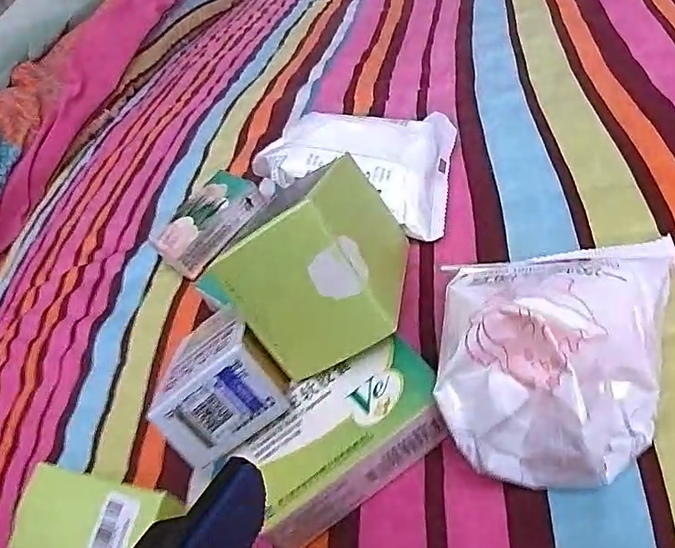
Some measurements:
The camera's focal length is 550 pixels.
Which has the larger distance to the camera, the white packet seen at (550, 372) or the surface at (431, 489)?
The surface at (431, 489).
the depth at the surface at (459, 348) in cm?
16.2 centimetres.
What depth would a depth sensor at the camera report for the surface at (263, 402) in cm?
19.0 centimetres.
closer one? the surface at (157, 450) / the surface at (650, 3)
The surface at (157, 450).
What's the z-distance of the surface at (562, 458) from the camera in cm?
14.3 centimetres.
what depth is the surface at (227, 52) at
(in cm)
72.7 centimetres.
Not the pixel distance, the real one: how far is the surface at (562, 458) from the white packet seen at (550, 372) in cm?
2.8 centimetres.
